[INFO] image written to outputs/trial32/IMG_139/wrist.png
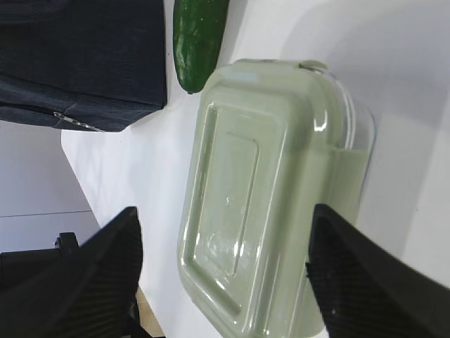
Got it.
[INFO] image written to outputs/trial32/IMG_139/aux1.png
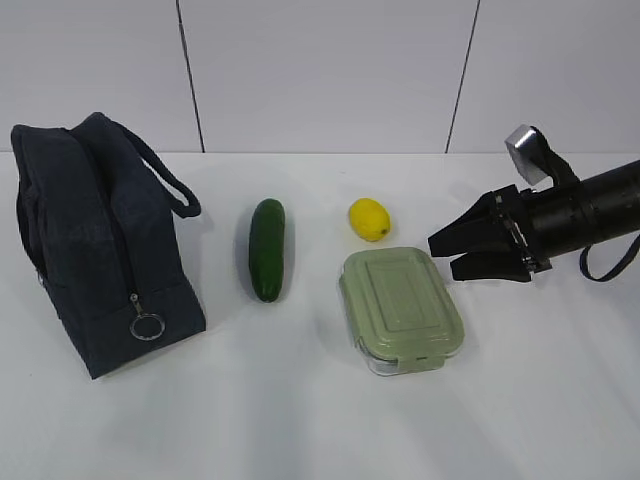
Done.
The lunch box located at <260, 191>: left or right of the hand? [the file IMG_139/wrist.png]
Right
